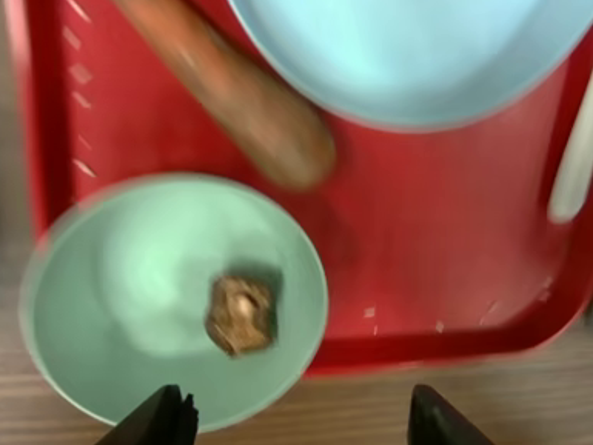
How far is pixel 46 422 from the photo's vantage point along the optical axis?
262mm

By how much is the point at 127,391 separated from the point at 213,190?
10.1cm

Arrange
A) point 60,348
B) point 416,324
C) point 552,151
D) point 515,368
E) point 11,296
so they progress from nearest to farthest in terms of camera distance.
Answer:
1. point 60,348
2. point 11,296
3. point 552,151
4. point 416,324
5. point 515,368

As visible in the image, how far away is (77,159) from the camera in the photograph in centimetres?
21.6

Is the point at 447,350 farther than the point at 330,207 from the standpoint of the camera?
Yes

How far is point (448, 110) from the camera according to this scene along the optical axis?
22.8 cm

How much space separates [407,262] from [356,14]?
0.426ft

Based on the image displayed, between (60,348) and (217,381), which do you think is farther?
(217,381)

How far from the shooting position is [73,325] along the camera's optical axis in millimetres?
216

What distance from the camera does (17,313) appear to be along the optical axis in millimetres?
237

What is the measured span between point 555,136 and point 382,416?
195 millimetres

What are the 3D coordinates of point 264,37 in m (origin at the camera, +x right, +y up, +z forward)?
(-0.013, 0.073, 0.199)

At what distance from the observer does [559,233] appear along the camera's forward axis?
0.290m

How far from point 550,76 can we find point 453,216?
0.279 ft

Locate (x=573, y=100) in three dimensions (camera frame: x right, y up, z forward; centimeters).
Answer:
(14.3, 6.3, 25.6)

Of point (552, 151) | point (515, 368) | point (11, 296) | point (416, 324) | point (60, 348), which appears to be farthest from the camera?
point (515, 368)

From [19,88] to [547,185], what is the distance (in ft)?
0.855

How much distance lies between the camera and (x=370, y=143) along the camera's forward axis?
244 mm

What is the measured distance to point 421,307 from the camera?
0.287m

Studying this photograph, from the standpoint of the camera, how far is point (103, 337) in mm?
235

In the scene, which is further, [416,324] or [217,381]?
[416,324]

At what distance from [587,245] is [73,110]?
28.1 cm

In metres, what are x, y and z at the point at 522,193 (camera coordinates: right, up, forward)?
(0.125, 0.016, 0.274)
